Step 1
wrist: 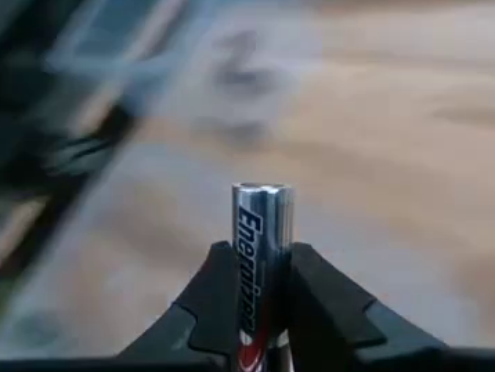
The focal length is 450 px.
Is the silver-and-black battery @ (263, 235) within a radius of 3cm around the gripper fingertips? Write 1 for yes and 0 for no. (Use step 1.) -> 1
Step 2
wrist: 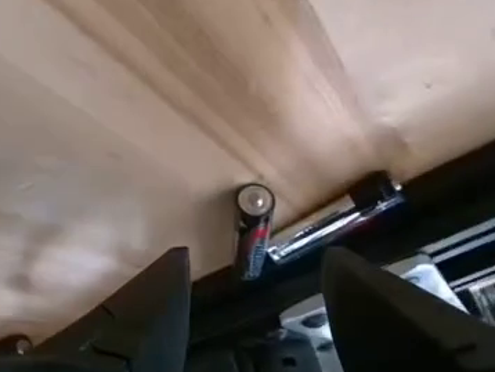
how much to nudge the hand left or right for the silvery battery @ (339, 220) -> right: 2.5cm
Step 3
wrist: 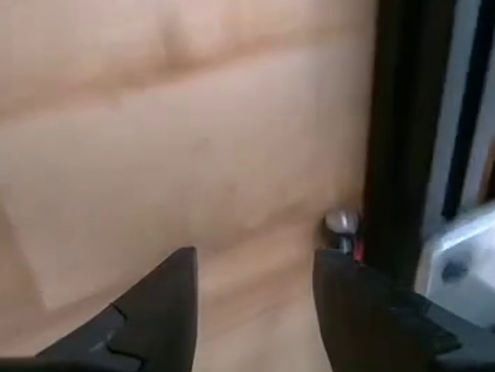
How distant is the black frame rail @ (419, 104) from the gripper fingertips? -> about 5.2cm
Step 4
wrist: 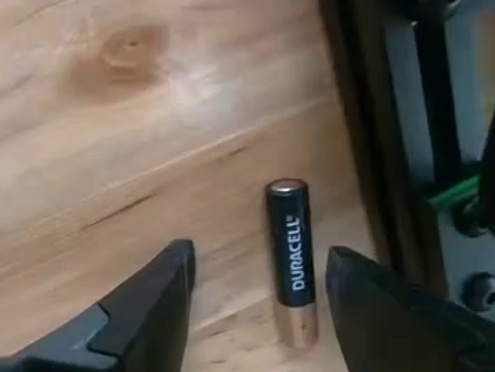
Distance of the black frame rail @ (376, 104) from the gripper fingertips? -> about 4.5cm
